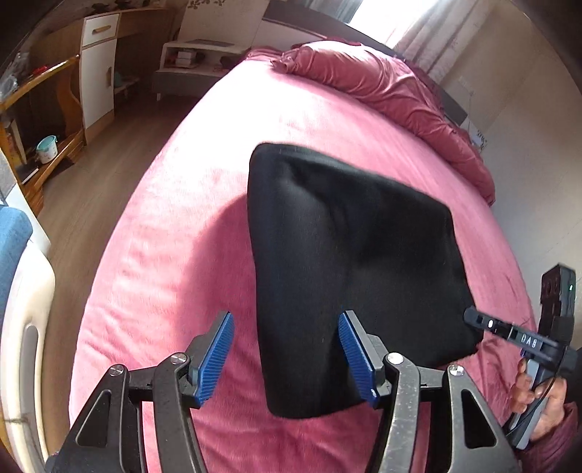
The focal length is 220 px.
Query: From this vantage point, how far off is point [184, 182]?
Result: Close to 23.3cm.
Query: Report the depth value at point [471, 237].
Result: It's 48.9cm away.
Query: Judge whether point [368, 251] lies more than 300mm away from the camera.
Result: Nope.
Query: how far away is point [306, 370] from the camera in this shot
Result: 11.4cm or so.
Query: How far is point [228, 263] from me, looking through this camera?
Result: 21.1cm from the camera.
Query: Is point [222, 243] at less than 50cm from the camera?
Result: Yep.
